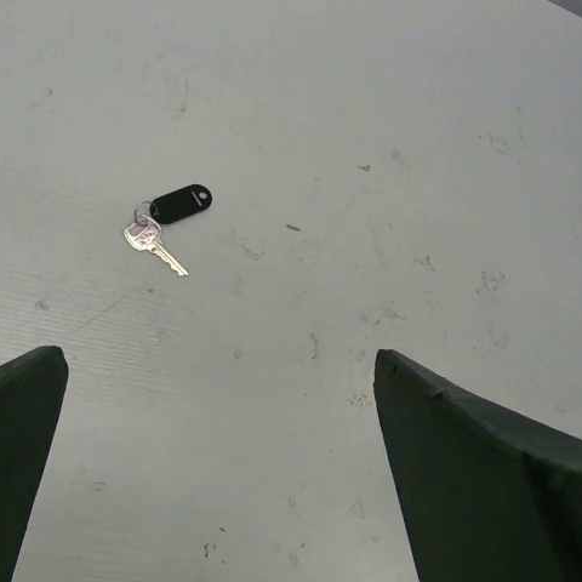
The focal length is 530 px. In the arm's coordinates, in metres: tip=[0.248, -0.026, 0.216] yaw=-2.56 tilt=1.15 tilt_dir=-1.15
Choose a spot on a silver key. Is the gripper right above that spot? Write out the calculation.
Silver key: pixel (143, 230)
Going straight down, the gripper lands at: (124, 392)
Gap right in the picture ≈ 0.007 m
Gap up in the picture ≈ 0.113 m
Picture right, in the arm's axes = (cos(yaw), sin(yaw)) = (cos(-2.56), sin(-2.56)) = (-0.836, -0.549)
Picture up, in the arm's axes = (-sin(yaw), cos(yaw)) = (0.549, -0.836)
Move = gap right * picture right + gap up * picture up = 0.007 * (-0.836, -0.549) + 0.113 * (0.549, -0.836) = (0.056, -0.098) m
Goal = tip + move = (0.248, -0.026) + (0.056, -0.098) = (0.304, -0.124) m
Distance to move = sqrt(0.056^2 + (-0.098)^2) = 0.113 m
Lined up (within 0.02 m)? 0.113 >= 0.02, so no
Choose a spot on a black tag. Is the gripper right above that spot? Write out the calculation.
Black tag: pixel (187, 200)
Going straight down, the gripper lands at: (124, 392)
Gap right in the picture ≈ 0.037 m
Gap up in the picture ≈ 0.138 m
Picture right, in the arm's axes = (cos(yaw), sin(yaw)) = (cos(-2.56), sin(-2.56)) = (-0.836, -0.549)
Picture up, in the arm's axes = (-sin(yaw), cos(yaw)) = (0.549, -0.836)
Move = gap right * picture right + gap up * picture up = 0.037 * (-0.836, -0.549) + 0.138 * (0.549, -0.836) = (0.045, -0.136) m
Goal = tip + move = (0.248, -0.026) + (0.045, -0.136) = (0.293, -0.162) m
Distance to move = sqrt(0.045^2 + (-0.136)^2) = 0.143 m
Lined up (within 0.02 m)? 0.143 >= 0.02, so no
